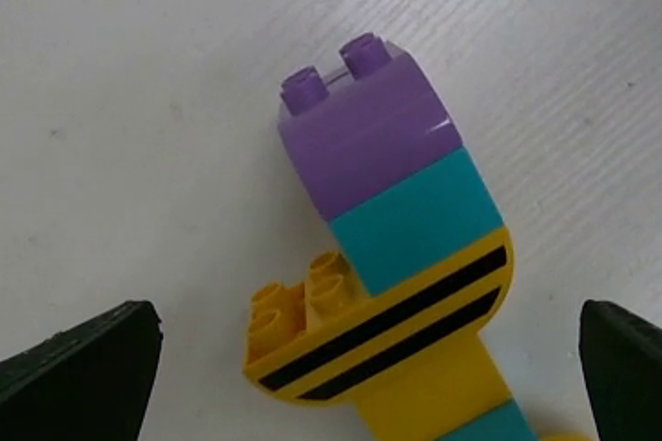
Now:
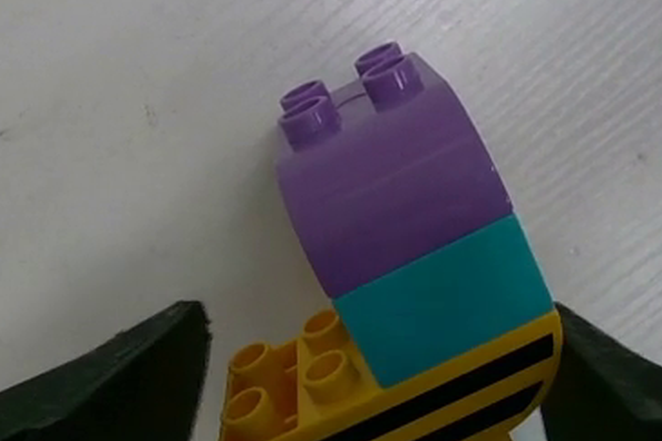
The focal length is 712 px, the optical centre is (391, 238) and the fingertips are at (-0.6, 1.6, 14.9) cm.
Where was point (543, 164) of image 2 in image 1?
[504, 133]
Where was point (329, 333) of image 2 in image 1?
[329, 266]
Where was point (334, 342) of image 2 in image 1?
[333, 271]
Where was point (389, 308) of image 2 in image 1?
[373, 228]
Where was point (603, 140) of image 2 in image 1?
[554, 109]
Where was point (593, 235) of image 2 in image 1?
[552, 189]
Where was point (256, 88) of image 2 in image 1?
[262, 82]
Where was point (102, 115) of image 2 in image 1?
[136, 112]
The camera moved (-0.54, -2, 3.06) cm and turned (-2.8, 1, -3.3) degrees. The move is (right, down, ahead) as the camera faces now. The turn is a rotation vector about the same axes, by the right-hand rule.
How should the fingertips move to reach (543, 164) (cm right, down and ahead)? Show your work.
Match in image 1: (504, 133)
Lens distortion: small
With the camera's turn undone = (504, 133) rotated by (2.8, -1, 3.3) degrees = (499, 104)
Disparity in y = 104 − 164 = -60 px
Pixels from centre = 104 − 238 = -134 px
Depth = (focal length × move down − pixels from centre × move ahead) ÷ disparity = (712 × (-2) − (-134) × 3.06) ÷ (-60) = (-1424 − (-410.04)) ÷ (-60) = -1013.96 ÷ (-60) = 16.9 cm
Right of the camera = (x − centre x) × depth ÷ focal length = (543 − 391) × 16.9 ÷ 712 = 3.6 cm
Down from the camera = (y − centre y) × depth ÷ focal length = (164 − 238) × 16.9 ÷ 712 = -1.8 cm
Offset = (right, down, depth) − fingertips = (3.6, -1.8, 16.9) − (-0.6, 1.6, 14.9) = (4.2, -3.4, 2.0) cm
Would the fingertips close on that exact spot? no
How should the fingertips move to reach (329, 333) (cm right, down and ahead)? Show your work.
Match in image 1: (329, 266)
Lens distortion: small
With the camera's turn undone = (329, 266) rotated by (2.8, -1, 3.3) degrees = (316, 227)
Disparity in y = 227 − 333 = -106 px
Pixels from centre = 227 − 238 = -11 px
Depth = (focal length × move down − pixels from centre × move ahead) ÷ disparity = (712 × (-2) − (-11) × 3.06) ÷ (-106) = (-1424 − (-33.66)) ÷ (-106) = -1390.34 ÷ (-106) = 13.1 cm
Right of the camera = (x − centre x) × depth ÷ focal length = (329 − 391) × 13.1 ÷ 712 = -1.1 cm
Down from the camera = (y − centre y) × depth ÷ focal length = (333 − 238) × 13.1 ÷ 712 = 1.7 cm
Offset = (right, down, depth) − fingertips = (-1.1, 1.7, 13.1) − (-0.6, 1.6, 14.9) = (-0.5, 0.1, -1.8) cm
Would the fingertips close on that exact spot? maybe
